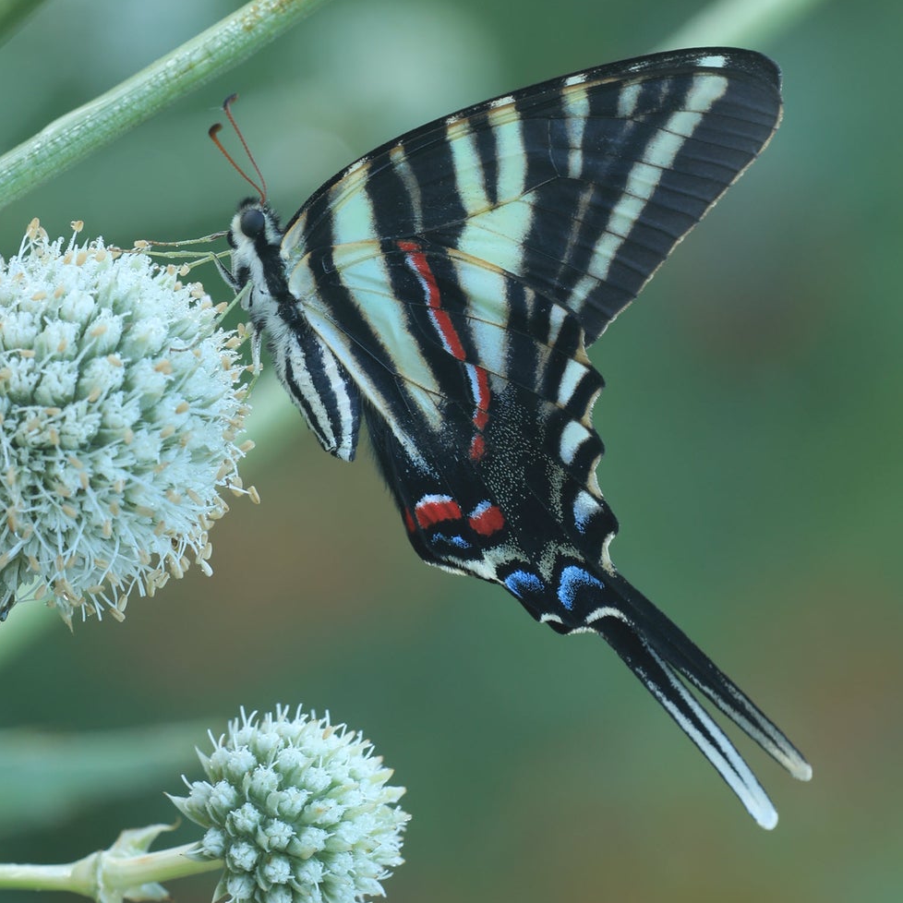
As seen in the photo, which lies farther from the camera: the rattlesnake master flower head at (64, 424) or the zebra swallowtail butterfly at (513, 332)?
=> the zebra swallowtail butterfly
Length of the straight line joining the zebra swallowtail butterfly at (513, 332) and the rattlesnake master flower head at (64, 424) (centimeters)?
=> approx. 4.8 cm
